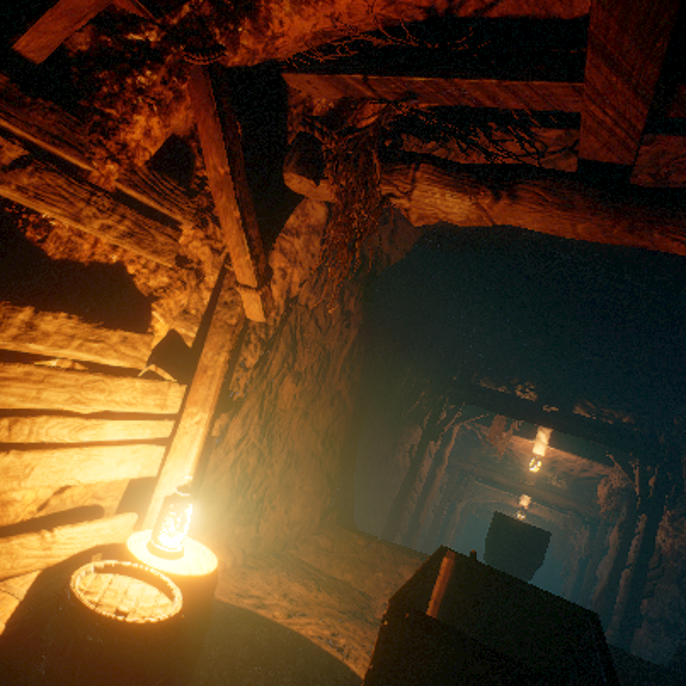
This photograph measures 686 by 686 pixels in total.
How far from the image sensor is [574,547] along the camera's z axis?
21.0m

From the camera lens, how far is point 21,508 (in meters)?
3.44

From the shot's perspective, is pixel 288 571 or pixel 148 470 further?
pixel 288 571

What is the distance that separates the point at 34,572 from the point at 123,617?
107 cm

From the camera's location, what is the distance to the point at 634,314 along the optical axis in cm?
844

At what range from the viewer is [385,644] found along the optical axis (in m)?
2.67

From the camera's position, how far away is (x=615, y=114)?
2.76m

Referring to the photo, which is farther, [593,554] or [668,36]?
[593,554]

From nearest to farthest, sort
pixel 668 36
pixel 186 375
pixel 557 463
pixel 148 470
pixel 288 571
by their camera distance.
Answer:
pixel 668 36
pixel 148 470
pixel 186 375
pixel 288 571
pixel 557 463

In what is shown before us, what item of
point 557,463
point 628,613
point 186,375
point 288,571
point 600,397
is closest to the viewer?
point 186,375

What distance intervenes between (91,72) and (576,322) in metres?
8.45

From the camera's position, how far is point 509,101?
122 inches

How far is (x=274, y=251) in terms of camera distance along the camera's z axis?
4866 mm

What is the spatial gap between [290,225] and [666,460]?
9127 millimetres

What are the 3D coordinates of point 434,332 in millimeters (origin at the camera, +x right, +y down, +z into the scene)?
(1747, -196, 11171)

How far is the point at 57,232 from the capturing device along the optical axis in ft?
9.01

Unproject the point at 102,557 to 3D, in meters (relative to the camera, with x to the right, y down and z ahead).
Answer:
(-2.11, 1.88, 4.50)

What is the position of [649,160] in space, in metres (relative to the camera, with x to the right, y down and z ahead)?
(2.05, -1.24, 4.06)

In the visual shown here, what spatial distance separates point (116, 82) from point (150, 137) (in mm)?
359

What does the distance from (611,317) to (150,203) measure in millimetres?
7703

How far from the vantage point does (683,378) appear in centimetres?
979

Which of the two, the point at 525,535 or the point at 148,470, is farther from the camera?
the point at 525,535

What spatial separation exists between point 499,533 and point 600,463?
391cm
